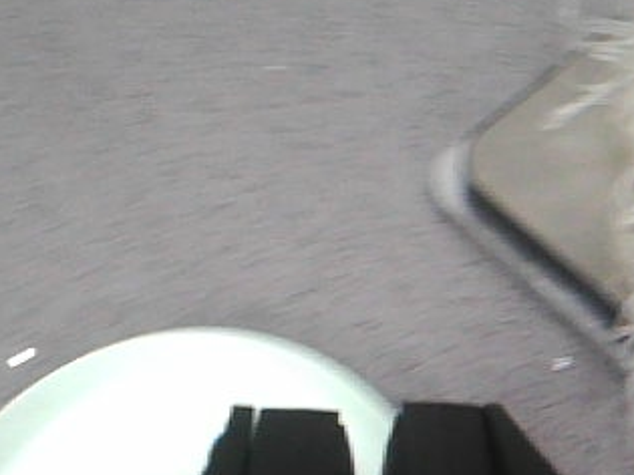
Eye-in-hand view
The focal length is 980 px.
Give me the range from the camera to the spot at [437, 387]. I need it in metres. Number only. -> 0.373
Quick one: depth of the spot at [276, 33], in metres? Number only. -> 0.480
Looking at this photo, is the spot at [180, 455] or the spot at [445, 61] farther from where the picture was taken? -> spot at [445, 61]
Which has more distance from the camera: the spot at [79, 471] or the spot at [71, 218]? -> spot at [71, 218]
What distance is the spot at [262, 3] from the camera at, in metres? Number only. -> 0.491
